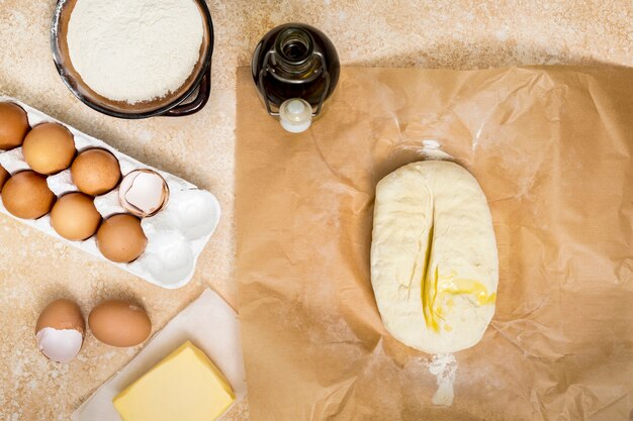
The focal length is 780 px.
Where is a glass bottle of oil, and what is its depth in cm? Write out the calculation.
Location: (295, 74)
Edges: (295, 23), (295, 131)
Apparent size = 131 − 23 = 108 px
Real size ≈ 9.3 cm
Depth = focal length × real size ÷ apparent size = 780 × 9.3 ÷ 108 = 67.2 cm
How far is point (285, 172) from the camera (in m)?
0.724
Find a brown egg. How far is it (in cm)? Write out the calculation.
Location: (119, 323)
Edges: (88, 317), (151, 328)
Apparent size = √((151 − 88)² + (328 − 317)²) = 64 px
Real size ≈ 5.8 cm
Depth = focal length × real size ÷ apparent size = 780 × 5.8 ÷ 64 = 70.7 cm
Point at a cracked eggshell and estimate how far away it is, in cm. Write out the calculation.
Location: (60, 330)
Edges: (57, 361), (64, 299)
Apparent size = √((64 − 57)² + (361 − 299)²) = 62 px
Real size ≈ 5.8 cm
Depth = focal length × real size ÷ apparent size = 780 × 5.8 ÷ 62 = 73.0 cm
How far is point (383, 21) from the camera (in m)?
0.756
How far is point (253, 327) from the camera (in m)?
0.707
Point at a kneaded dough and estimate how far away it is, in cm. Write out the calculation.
Location: (434, 257)
Edges: (426, 163), (442, 352)
Apparent size = √((442 − 426)² + (352 − 163)²) = 190 px
Real size ≈ 16.9 cm
Depth = focal length × real size ÷ apparent size = 780 × 16.9 ÷ 190 = 69.4 cm
